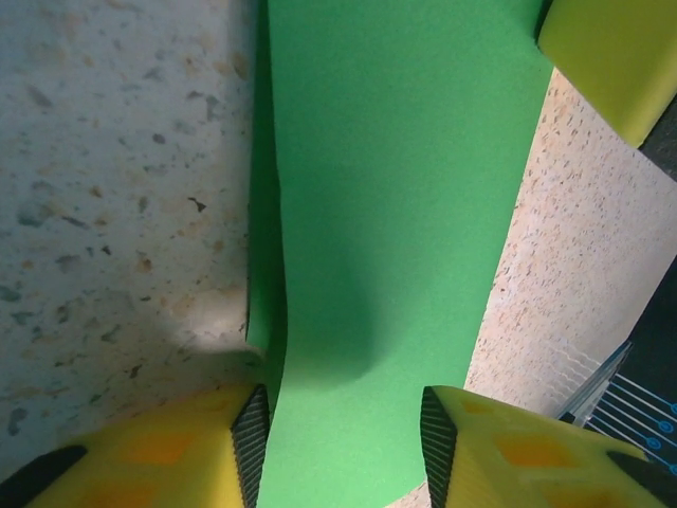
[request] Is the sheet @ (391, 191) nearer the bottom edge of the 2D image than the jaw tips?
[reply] no
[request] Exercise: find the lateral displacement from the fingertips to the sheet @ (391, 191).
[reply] 1.1 cm right
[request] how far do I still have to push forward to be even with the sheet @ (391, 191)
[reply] 2.4 cm
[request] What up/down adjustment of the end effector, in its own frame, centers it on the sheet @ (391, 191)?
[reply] 4.2 cm up
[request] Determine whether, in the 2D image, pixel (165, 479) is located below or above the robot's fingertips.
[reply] below
